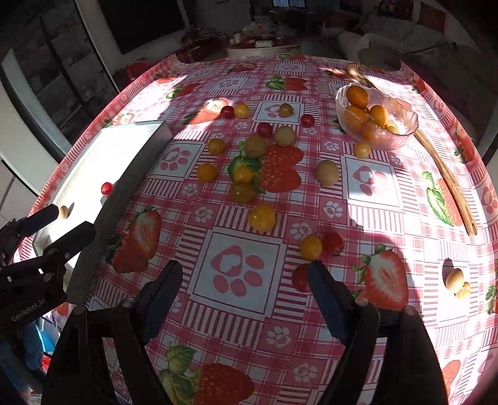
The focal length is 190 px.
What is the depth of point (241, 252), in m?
0.167
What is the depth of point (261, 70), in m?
0.379
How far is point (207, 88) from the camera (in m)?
0.363
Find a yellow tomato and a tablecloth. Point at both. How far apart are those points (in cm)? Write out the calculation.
Yellow tomato: pixel (310, 247), depth ~ 14.2 cm
Tablecloth: pixel (243, 330), depth ~ 13.3 cm
Gap in the image plane ~ 8.6 cm
Depth gap = 14.2 - 13.3 = 0.9 cm
Total distance = sqrt(gap in the image plane**2 + depth gap**2) = sqrt(8.6**2 + 0.9**2) = 8.6 cm
